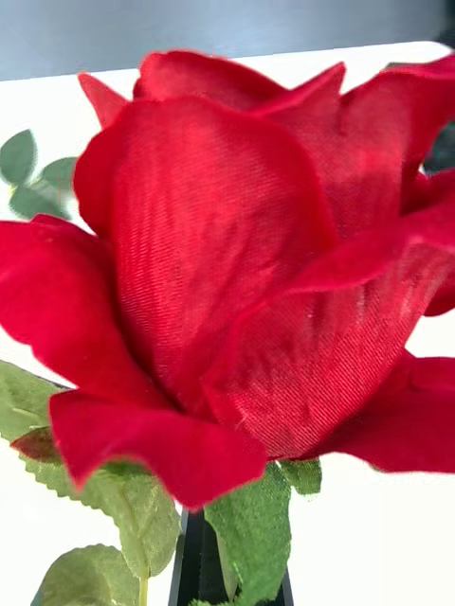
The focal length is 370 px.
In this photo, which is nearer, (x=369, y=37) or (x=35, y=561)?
(x=35, y=561)

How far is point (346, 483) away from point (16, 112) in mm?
445

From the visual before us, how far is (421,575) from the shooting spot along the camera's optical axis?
1.001ft

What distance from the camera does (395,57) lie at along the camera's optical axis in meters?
0.39

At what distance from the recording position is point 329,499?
12.29 inches

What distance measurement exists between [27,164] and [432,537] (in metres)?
0.47

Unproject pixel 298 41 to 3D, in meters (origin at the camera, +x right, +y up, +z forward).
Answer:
(0.081, 0.283, 0.395)

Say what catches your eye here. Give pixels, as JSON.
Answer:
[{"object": "red flower", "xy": [246, 266]}]

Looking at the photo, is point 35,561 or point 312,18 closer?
point 35,561

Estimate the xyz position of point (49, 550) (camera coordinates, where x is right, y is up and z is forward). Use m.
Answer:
(-0.139, -0.199, 0.297)

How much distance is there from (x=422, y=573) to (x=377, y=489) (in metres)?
0.07

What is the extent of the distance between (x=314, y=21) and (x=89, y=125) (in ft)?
0.88

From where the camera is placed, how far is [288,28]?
39.5 centimetres

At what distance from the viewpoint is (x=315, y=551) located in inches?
12.01

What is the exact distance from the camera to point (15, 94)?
34.3cm

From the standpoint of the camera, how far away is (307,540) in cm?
30.6

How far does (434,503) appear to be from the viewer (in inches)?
11.63
